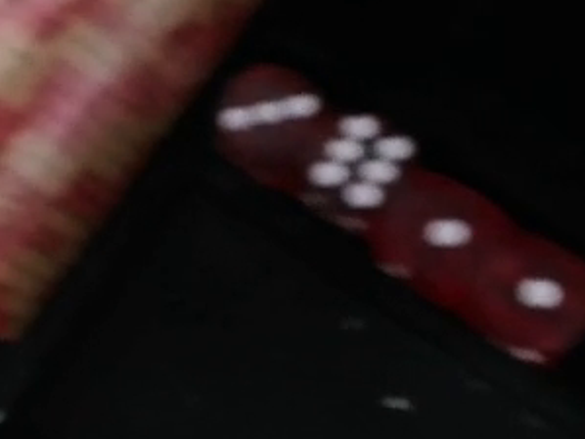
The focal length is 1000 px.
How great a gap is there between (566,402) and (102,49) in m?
0.086

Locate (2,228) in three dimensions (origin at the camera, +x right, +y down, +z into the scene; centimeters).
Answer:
(-4.0, 0.1, 13.4)

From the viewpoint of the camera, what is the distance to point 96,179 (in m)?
0.143

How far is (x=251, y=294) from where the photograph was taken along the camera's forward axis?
15.9cm

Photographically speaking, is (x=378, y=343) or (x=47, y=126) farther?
(x=378, y=343)

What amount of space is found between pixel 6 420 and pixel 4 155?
0.142 feet

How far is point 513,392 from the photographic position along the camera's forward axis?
15.0 centimetres

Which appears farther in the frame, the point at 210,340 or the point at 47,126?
the point at 210,340

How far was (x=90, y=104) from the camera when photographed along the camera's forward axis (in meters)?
0.138

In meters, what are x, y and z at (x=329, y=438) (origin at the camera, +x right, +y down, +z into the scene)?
(0.006, 0.034, 0.155)

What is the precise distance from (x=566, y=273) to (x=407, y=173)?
0.091 feet

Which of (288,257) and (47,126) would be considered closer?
(47,126)

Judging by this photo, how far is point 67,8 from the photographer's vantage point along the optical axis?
136 mm

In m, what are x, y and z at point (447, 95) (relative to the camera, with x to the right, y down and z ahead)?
(0.024, -0.019, 0.154)

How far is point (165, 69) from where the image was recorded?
145 mm

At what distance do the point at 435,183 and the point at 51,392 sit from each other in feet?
0.221

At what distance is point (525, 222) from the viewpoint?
150 millimetres

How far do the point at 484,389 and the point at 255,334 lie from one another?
3.6 cm

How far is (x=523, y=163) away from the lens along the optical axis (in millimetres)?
151

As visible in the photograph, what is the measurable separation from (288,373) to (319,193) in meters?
0.029

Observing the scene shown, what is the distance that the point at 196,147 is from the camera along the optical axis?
0.155 meters
